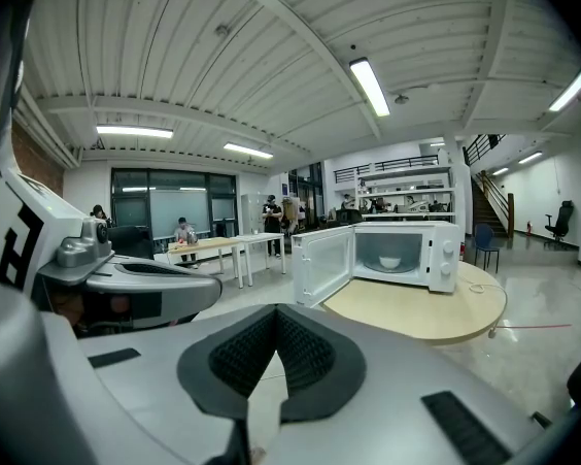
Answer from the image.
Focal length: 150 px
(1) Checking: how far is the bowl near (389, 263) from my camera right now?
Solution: 66 centimeters
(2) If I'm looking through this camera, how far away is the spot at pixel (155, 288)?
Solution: 8 centimeters
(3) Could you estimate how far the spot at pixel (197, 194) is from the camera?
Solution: 410 centimeters
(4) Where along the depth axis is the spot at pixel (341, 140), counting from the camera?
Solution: 359 centimeters
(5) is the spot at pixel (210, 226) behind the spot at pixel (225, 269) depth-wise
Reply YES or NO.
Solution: YES
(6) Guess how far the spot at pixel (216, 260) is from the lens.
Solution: 407 centimeters
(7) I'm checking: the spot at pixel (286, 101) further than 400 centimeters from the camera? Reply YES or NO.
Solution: NO
